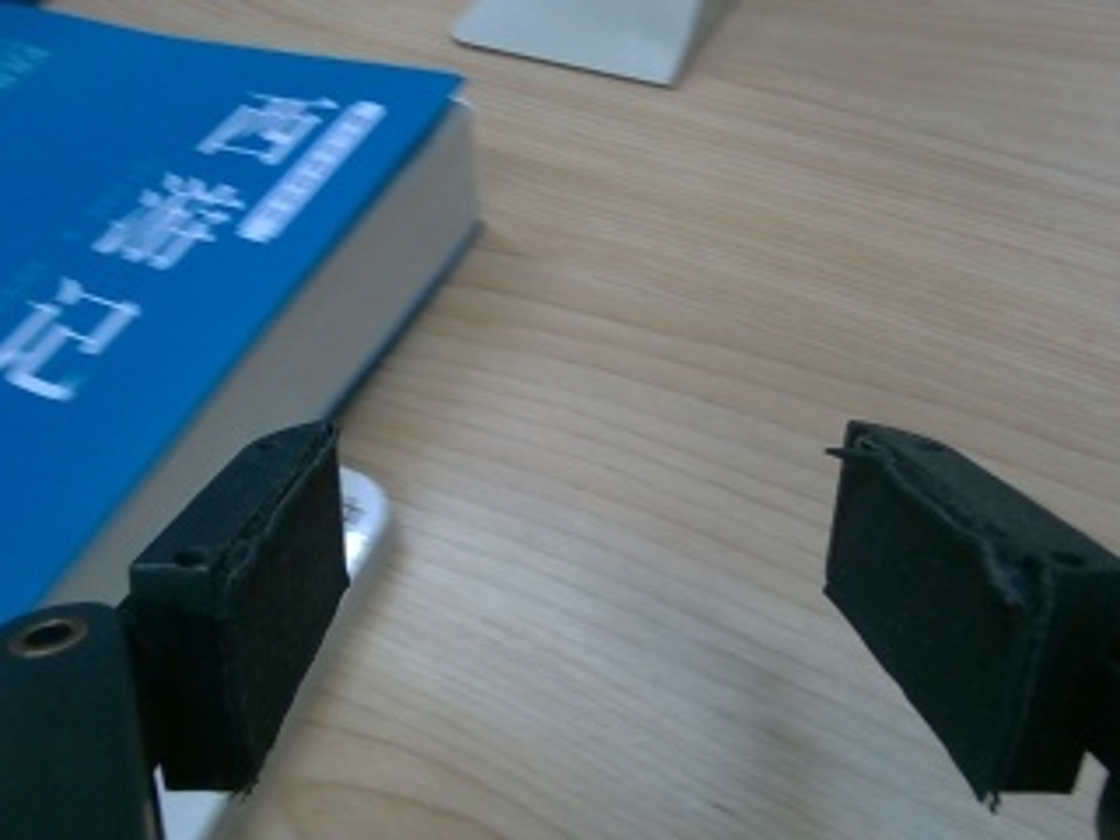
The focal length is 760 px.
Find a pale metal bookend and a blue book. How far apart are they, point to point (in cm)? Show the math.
Pale metal bookend: at (631, 40), depth ≈ 24.3 cm
Blue book: at (131, 225), depth ≈ 15.5 cm
Offset across the image ≈ 14.1 cm
Depth offset = 24.3 − 15.5 = 8.8 cm
Straight-line distance = √(offset across the image² + depth offset²) = √(14.1² + 8.8²) = 16.6 cm
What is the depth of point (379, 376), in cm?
18.3
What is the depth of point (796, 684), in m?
0.13
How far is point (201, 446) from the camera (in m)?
0.13
